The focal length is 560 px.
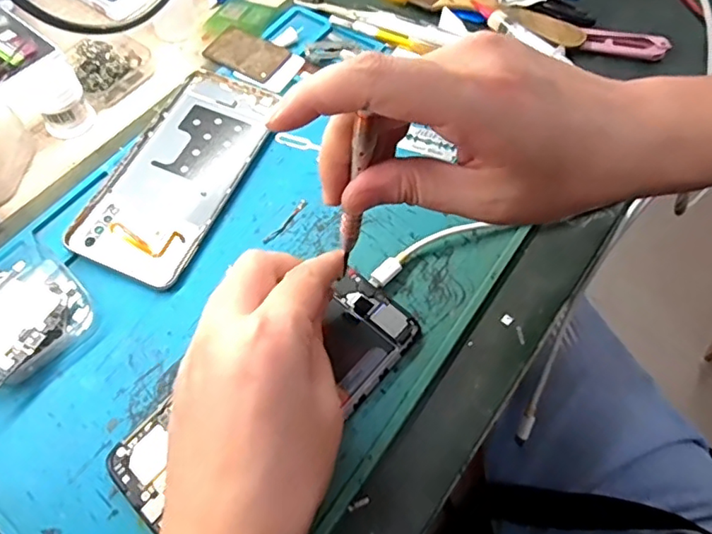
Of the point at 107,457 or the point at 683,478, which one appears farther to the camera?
the point at 683,478

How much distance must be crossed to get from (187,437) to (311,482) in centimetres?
5.1

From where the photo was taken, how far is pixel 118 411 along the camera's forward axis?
286 millimetres

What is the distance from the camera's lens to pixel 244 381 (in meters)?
0.210

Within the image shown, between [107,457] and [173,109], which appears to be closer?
[107,457]

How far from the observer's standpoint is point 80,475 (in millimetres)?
271

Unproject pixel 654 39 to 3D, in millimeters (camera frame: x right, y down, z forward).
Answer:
(213, -165, 409)

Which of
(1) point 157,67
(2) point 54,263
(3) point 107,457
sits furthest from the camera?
(1) point 157,67

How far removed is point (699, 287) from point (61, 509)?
1.302m

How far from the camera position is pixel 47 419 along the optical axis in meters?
0.282

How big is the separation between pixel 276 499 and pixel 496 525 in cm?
45.5

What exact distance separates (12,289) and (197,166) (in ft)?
0.427

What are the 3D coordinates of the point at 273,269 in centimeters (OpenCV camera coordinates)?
(-3.9, 0.1, 26.2)

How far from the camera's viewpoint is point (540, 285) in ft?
1.072

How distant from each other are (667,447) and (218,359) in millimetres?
470

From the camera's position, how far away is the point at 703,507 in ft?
1.637

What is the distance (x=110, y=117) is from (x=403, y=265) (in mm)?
240

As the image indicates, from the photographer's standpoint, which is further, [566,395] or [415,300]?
[566,395]

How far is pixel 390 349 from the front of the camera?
298 millimetres

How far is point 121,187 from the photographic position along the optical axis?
1.126 ft

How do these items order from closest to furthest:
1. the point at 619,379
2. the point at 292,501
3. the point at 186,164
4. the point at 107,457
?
the point at 292,501 < the point at 107,457 < the point at 186,164 < the point at 619,379

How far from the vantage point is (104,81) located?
39.7 cm

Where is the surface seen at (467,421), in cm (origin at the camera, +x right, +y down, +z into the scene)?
(5.4, 7.5, 28.9)
